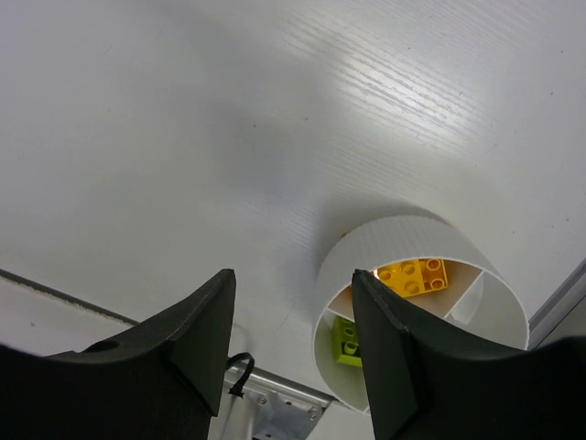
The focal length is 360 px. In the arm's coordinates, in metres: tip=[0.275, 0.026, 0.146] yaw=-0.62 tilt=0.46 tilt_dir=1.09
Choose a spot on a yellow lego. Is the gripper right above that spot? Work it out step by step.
Yellow lego: pixel (414, 275)
Spot straight below the gripper: (308, 174)
Offset right in the image ≈ 0.076 m
Offset up in the image ≈ -0.050 m
Image right, in the arm's axes = (cos(yaw), sin(yaw)) = (cos(-0.62), sin(-0.62)) = (0.814, -0.581)
Image up, in the arm's axes = (-sin(yaw), cos(yaw)) = (0.581, 0.814)
Move = offset right × image right + offset up × image up = 0.076 × (0.814, -0.581) + (-0.050) × (0.581, 0.814) = (0.033, -0.085) m
Target = tip + move = (0.275, 0.026) + (0.033, -0.085) = (0.308, -0.059) m
Distance to move = √(0.033² + (-0.085)²) = 0.091 m
Lined up (within 0.02 m)? 0.091 ≥ 0.02, so no
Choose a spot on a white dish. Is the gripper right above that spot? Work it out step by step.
White dish: pixel (403, 240)
Spot straight below the gripper: (308, 174)
Offset right in the image ≈ 0.068 m
Offset up in the image ≈ -0.028 m
Image right, in the arm's axes = (cos(yaw), sin(yaw)) = (cos(-0.62), sin(-0.62)) = (0.814, -0.581)
Image up, in the arm's axes = (-sin(yaw), cos(yaw)) = (0.581, 0.814)
Move = offset right × image right + offset up × image up = 0.068 × (0.814, -0.581) + (-0.028) × (0.581, 0.814) = (0.039, -0.062) m
Target = tip + move = (0.275, 0.026) + (0.039, -0.062) = (0.314, -0.036) m
Distance to move = √(0.039² + (-0.062)²) = 0.073 m
Lined up (within 0.02 m)? 0.073 ≥ 0.02, so no
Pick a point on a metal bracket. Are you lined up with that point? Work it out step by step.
Metal bracket: pixel (275, 403)
Spot straight below the gripper: (308, 174)
Offset right in the image ≈ -0.034 m
Offset up in the image ≈ -0.254 m
Image right, in the arm's axes = (cos(yaw), sin(yaw)) = (cos(-0.62), sin(-0.62)) = (0.814, -0.581)
Image up, in the arm's axes = (-sin(yaw), cos(yaw)) = (0.581, 0.814)
Move = offset right × image right + offset up × image up = -0.034 × (0.814, -0.581) + (-0.254) × (0.581, 0.814) = (-0.175, -0.187) m
Target = tip + move = (0.275, 0.026) + (-0.175, -0.187) = (0.100, -0.161) m
Distance to move = √((-0.175)² + (-0.187)²) = 0.256 m
Lined up (within 0.02 m)? 0.256 ≥ 0.02, so no
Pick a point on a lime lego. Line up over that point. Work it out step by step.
Lime lego: pixel (346, 341)
Spot straight below the gripper: (308, 174)
Offset right in the image ≈ 0.035 m
Offset up in the image ≈ -0.128 m
Image right, in the arm's axes = (cos(yaw), sin(yaw)) = (cos(-0.62), sin(-0.62)) = (0.814, -0.581)
Image up, in the arm's axes = (-sin(yaw), cos(yaw)) = (0.581, 0.814)
Move = offset right × image right + offset up × image up = 0.035 × (0.814, -0.581) + (-0.128) × (0.581, 0.814) = (-0.046, -0.125) m
Target = tip + move = (0.275, 0.026) + (-0.046, -0.125) = (0.229, -0.099) m
Distance to move = √((-0.046)² + (-0.125)²) = 0.133 m
Lined up already (within 0.02 m)? 0.133 ≥ 0.02, so no
